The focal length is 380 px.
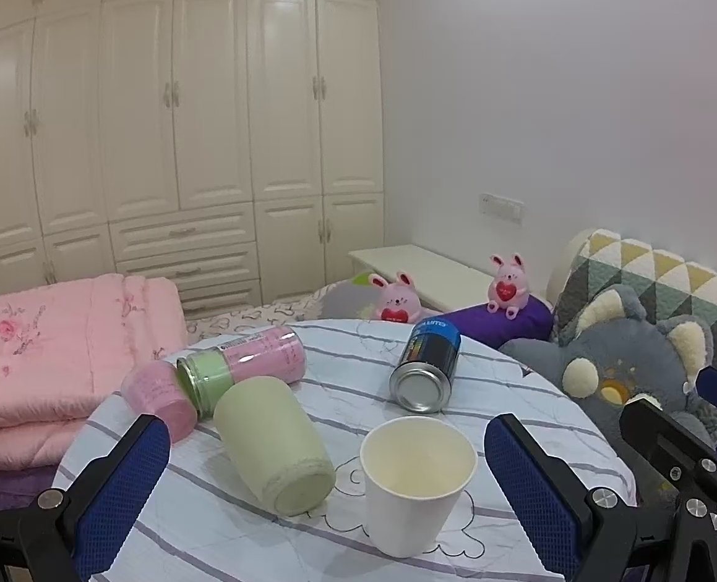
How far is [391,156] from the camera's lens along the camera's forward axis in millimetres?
2117

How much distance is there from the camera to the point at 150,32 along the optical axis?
1.395 m

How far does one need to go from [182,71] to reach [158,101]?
19.5 centimetres

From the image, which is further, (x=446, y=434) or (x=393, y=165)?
(x=393, y=165)

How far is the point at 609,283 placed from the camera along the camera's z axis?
855 mm

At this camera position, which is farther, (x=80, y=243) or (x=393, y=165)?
(x=393, y=165)

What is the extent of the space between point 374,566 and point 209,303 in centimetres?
196.7

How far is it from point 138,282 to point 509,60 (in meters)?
1.731

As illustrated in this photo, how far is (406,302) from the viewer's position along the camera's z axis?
0.808 metres

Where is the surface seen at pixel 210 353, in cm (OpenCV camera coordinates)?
(-15.2, 6.4, 36.9)

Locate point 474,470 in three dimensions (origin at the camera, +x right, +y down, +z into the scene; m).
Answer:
(0.070, 0.105, 0.201)

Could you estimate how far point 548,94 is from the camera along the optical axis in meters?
1.107

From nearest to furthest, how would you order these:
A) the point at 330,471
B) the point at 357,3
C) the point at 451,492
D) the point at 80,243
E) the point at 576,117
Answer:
the point at 451,492 → the point at 330,471 → the point at 576,117 → the point at 80,243 → the point at 357,3

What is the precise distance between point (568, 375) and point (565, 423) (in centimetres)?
49.3

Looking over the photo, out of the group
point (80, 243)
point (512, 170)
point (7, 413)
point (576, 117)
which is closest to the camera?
point (7, 413)

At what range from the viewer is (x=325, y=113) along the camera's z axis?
77.55 inches

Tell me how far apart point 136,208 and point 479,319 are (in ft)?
5.521

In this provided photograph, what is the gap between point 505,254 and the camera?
1.477 metres

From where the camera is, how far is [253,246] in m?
2.026

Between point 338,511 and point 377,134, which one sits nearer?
point 338,511

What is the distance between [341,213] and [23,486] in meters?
2.011

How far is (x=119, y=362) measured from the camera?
2.572ft

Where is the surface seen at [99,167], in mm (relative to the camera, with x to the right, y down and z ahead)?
(-1272, -644, 1517)
